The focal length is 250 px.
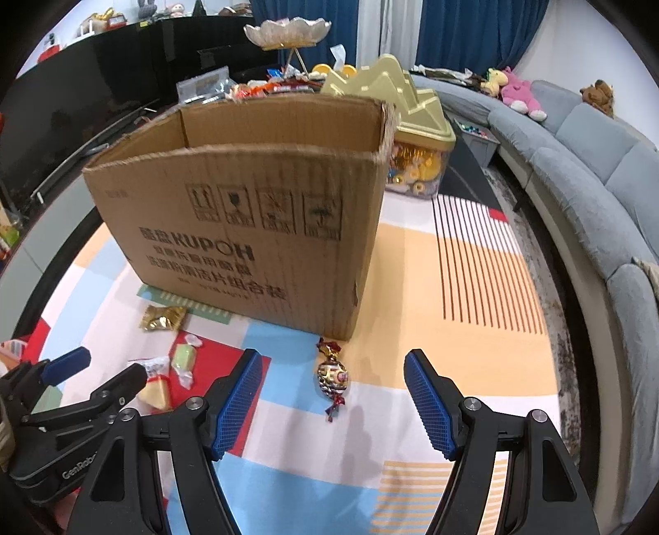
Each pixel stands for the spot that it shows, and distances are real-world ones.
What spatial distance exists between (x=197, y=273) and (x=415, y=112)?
29.2 cm

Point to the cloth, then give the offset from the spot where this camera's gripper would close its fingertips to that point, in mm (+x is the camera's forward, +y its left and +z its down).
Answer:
[473,288], offset (108, -145, -32)

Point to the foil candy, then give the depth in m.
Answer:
(333, 377), 0.167 m

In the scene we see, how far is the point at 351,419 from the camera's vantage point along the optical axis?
0.164 meters

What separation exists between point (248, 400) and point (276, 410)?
0.278ft

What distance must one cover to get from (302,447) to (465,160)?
558mm

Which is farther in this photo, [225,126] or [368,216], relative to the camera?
[225,126]

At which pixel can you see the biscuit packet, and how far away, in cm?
(158, 389), 15.5 cm

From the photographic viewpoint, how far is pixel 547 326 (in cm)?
62.6

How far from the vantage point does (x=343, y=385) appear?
16.5 cm

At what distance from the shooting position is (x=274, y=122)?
201mm

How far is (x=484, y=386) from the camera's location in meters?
0.175

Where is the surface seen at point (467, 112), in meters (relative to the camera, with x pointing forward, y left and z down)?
(1.222, -0.889, -1.136)

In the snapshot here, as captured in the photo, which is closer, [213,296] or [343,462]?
[343,462]

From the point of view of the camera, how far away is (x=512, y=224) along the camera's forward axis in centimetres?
94.1

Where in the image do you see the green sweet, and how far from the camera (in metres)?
(183,358), 0.176 metres

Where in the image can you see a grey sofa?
[597, 164]

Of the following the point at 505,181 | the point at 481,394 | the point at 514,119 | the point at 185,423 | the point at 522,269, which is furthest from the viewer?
the point at 505,181

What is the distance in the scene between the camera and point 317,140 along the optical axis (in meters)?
0.209

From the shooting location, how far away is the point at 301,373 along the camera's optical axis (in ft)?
0.604

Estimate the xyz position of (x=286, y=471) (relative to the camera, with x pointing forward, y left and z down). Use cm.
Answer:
(13.9, 3.2, 12.9)

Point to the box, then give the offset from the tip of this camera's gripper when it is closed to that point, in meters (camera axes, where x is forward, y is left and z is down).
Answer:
[246,230], offset (-0.008, 0.045, -0.063)
